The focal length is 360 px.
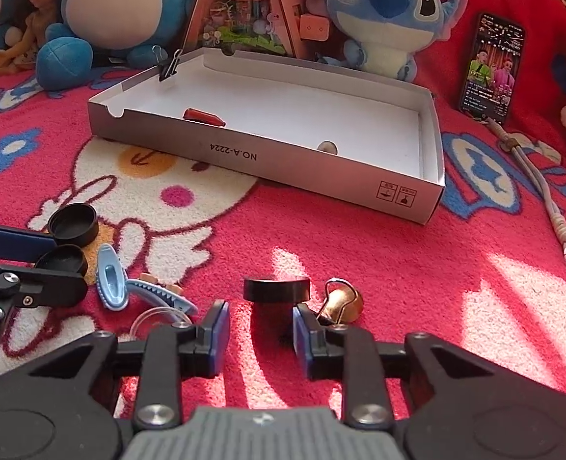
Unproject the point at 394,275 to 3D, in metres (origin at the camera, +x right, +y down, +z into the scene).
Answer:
(0.067, 0.028, 0.214)

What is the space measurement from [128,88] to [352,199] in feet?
0.81

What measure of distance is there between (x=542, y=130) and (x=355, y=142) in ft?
1.06

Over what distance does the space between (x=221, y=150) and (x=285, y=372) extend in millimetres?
168

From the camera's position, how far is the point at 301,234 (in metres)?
0.23

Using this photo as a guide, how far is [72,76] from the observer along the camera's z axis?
0.38 m

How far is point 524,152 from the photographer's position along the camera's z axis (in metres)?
0.35

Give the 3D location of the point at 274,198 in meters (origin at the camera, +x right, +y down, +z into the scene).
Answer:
(-0.006, -0.022, 0.258)

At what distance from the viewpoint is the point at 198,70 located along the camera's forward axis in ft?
1.44

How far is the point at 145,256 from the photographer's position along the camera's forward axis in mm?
203

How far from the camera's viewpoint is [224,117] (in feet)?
1.13

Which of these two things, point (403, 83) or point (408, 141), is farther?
point (403, 83)

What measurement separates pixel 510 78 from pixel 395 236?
1.238ft

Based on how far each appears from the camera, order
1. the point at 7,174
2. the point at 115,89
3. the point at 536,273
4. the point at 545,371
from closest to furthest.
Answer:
1. the point at 545,371
2. the point at 536,273
3. the point at 7,174
4. the point at 115,89

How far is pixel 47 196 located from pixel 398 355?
25.8cm

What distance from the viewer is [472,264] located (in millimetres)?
224

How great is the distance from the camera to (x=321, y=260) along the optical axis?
219 mm

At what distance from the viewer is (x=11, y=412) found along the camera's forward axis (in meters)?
0.05

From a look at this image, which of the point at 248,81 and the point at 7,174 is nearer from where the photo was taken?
the point at 7,174

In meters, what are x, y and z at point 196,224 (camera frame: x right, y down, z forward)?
(-0.055, -0.004, 0.228)

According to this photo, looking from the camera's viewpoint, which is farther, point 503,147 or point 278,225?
point 503,147

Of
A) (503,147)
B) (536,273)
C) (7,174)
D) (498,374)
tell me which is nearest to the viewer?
(498,374)

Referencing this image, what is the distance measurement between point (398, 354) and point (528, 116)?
1.678 feet
